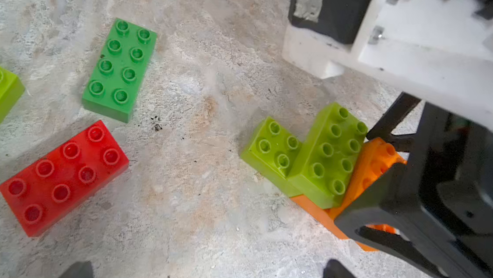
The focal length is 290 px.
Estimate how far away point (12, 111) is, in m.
0.188
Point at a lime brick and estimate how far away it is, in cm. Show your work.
Pixel: (325, 162)
Edge pixels: (309, 199), (351, 114)
Span in pixels = √((351 − 309)² + (199 − 114)²) = 95 px
True span ≈ 6.4 cm
Distance = focal length × true span / span in pixels = 290 × 6.4 / 95 = 19.5 cm
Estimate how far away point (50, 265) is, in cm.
16.5
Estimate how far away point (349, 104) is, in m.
0.259
